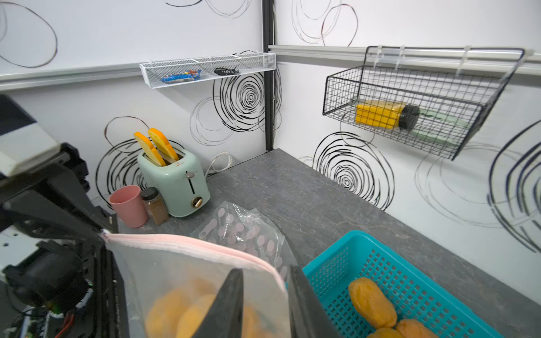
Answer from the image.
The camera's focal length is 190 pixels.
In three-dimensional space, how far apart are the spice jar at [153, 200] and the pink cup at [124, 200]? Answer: 0.10 m
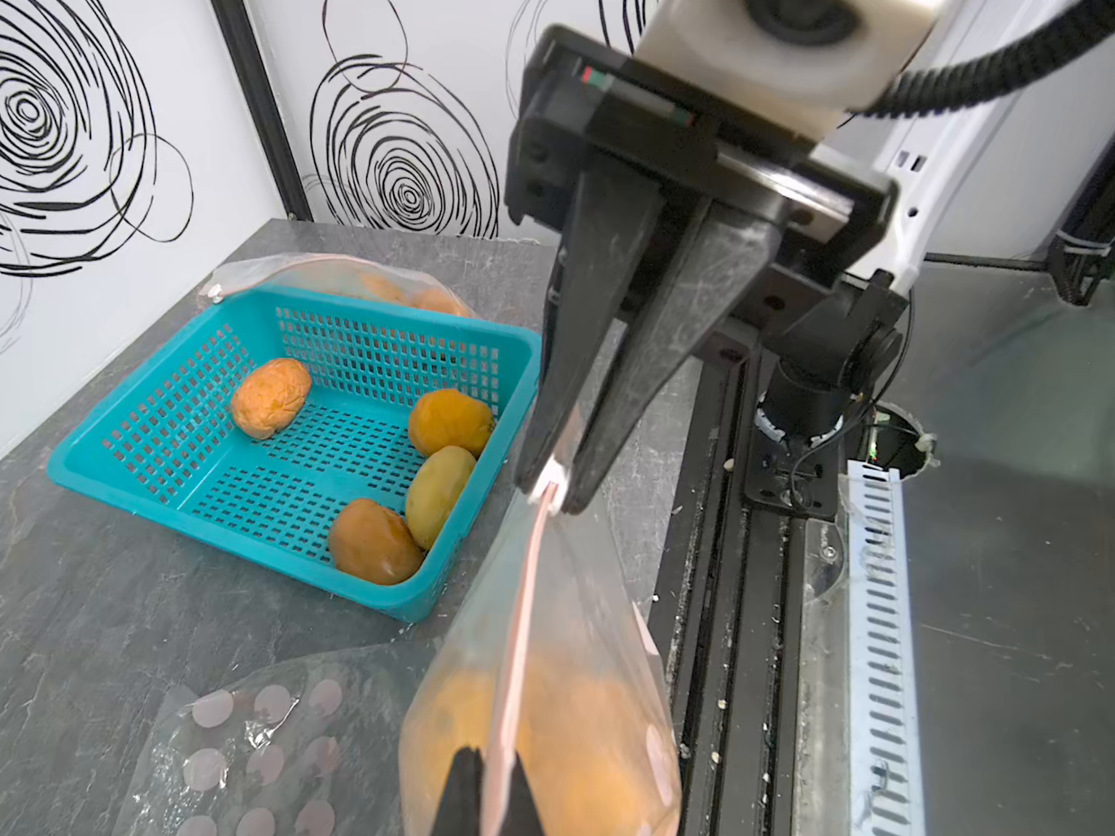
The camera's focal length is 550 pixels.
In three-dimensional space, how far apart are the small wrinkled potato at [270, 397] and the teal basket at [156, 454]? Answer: 0.11 m
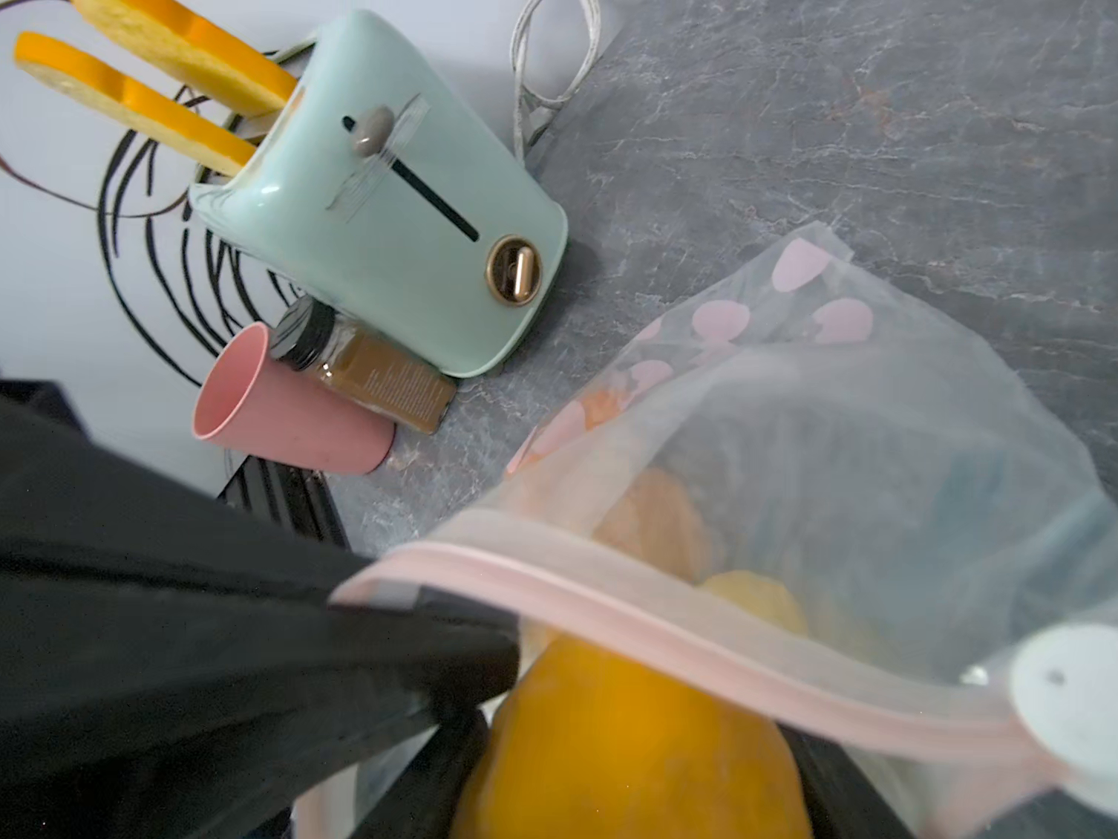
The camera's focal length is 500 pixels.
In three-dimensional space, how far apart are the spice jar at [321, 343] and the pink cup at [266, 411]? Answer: 0.05 m
